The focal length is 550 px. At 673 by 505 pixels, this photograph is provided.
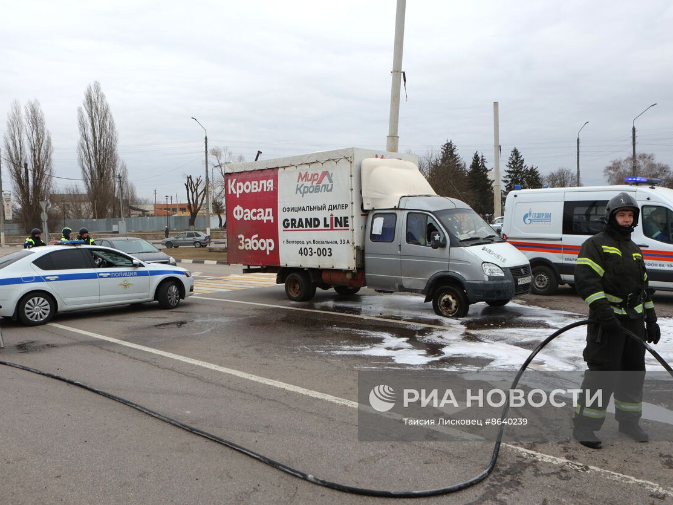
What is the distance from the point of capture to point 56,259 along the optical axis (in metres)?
10.2

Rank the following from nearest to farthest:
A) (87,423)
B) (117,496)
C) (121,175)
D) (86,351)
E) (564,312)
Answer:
(117,496) < (87,423) < (86,351) < (564,312) < (121,175)

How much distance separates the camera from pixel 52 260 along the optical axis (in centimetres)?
1017

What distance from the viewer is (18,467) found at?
403cm

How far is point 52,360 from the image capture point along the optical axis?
7.32 metres

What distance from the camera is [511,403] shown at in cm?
513

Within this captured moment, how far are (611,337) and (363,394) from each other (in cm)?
243

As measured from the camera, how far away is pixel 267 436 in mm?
4455

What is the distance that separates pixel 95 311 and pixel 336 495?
9.43 m

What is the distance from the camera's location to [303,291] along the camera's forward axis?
12.0 metres

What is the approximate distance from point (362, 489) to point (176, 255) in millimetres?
31712

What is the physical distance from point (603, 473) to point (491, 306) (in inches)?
277

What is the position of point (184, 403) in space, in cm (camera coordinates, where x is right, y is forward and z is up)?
(-147, 538, -146)

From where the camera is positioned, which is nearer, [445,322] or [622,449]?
[622,449]

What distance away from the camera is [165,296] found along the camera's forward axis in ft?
37.8

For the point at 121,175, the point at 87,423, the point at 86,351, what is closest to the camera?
the point at 87,423

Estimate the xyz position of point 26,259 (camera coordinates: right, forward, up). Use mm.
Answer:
(-5516, 10000, -130)

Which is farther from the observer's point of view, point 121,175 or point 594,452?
point 121,175

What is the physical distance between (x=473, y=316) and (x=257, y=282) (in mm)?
8713

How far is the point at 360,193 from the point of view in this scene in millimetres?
10763

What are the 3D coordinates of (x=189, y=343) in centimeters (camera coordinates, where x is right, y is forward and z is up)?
(-216, 818, -134)

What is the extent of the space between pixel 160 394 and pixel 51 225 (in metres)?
69.3

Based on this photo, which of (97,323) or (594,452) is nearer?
(594,452)
